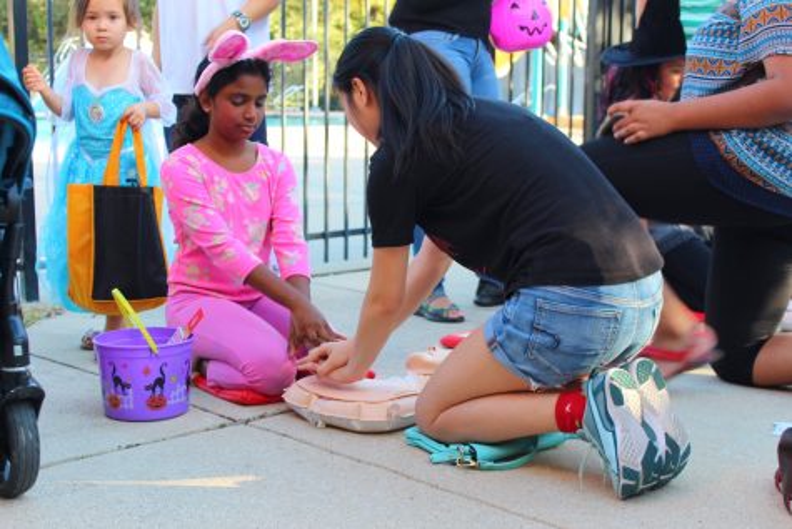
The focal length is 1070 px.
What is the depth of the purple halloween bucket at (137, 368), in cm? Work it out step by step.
Edge pixels: (94, 350), (192, 350)
Real size ≈ 30.5 cm
Size in pixels = 192 - 94 = 98 px
Depth = focal length · real size / size in pixels = 1070 · 30.5 / 98 = 333.0 cm
